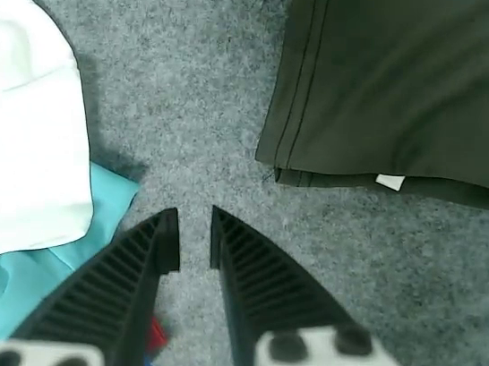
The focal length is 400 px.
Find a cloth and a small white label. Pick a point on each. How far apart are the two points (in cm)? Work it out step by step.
Cloth: pixel (0, 111), depth ≈ 21.1 cm
Small white label: pixel (392, 182), depth ≈ 21.8 cm
Gap across the image ≈ 21.0 cm
Depth gap = 21.8 - 21.1 = 0.7 cm
Distance = sqrt(gap across the image^2 + depth gap^2) = sqrt(21.0^2 + 0.7^2) = 21.0 cm
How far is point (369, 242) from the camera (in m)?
0.237
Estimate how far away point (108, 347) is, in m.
0.078
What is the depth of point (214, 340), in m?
0.252
